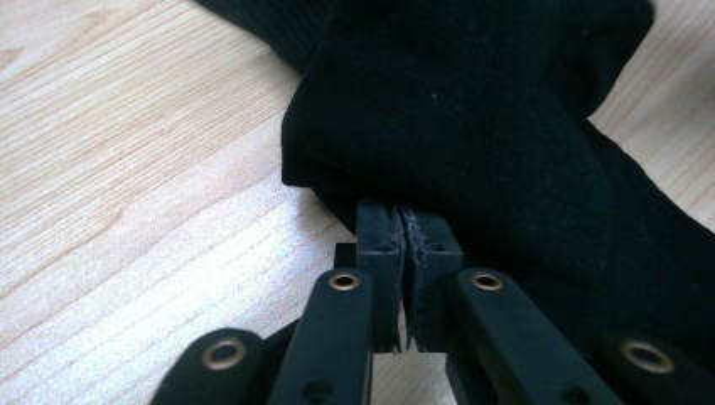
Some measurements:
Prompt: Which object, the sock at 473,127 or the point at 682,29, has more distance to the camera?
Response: the point at 682,29

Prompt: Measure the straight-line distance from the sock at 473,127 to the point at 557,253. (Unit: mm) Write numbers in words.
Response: thirty-five millimetres

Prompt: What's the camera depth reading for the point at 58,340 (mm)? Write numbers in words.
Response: ninety-nine millimetres

